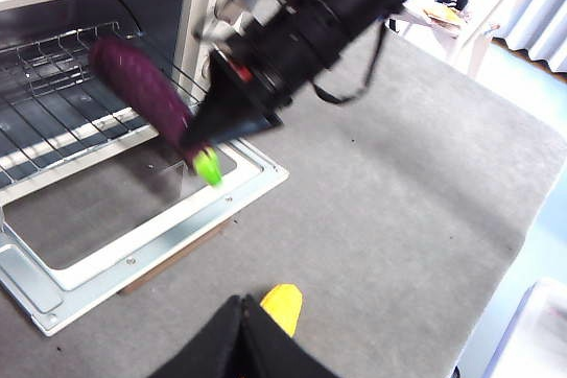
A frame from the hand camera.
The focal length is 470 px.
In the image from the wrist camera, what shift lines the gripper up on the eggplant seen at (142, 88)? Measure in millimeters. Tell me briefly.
Move 91 mm to the left and 28 mm up.
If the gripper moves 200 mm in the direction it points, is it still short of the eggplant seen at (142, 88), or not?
Yes
